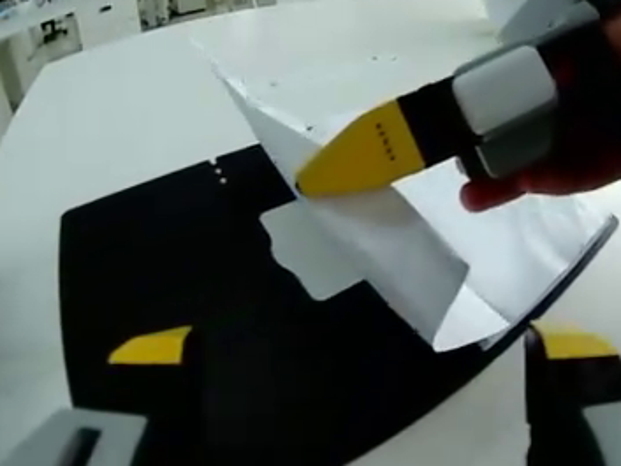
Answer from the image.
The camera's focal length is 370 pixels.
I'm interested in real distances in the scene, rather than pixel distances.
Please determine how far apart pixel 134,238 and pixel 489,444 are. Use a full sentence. Measured in 3D, the distance from pixel 134,238 to pixel 489,444 is 31.7 cm.
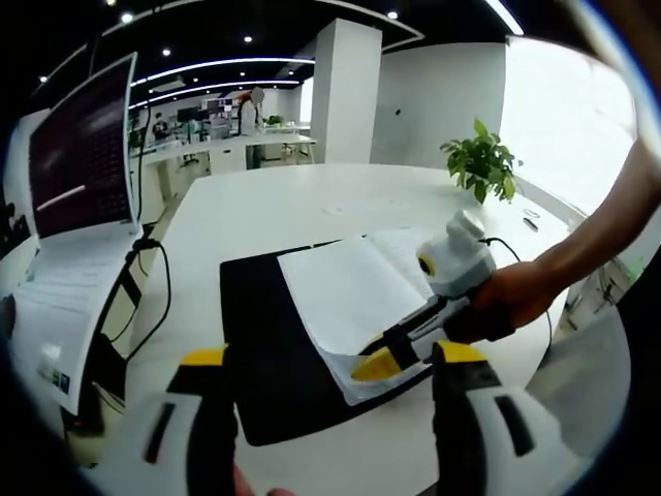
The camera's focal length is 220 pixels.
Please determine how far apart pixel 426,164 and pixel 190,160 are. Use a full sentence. Measured in 3D, the distance from pixel 426,164 to pixel 190,160 is 540.7 cm.
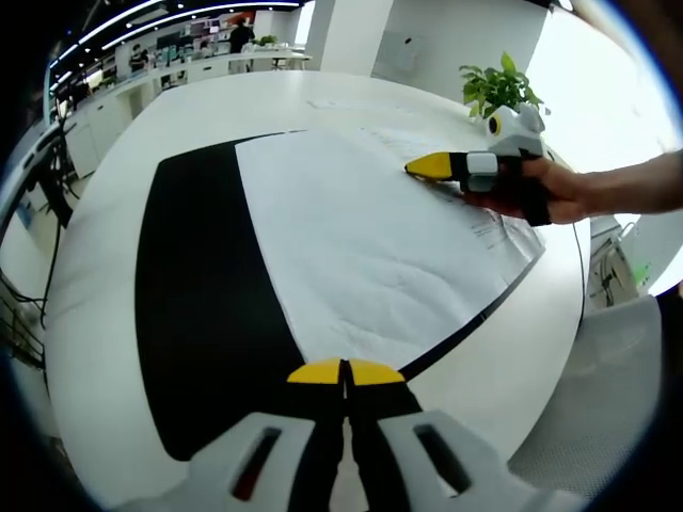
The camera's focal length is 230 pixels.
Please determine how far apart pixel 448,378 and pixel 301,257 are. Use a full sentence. Measured in 3D, the distance from pixel 448,378 to pixel 301,257 is 13.6 cm.
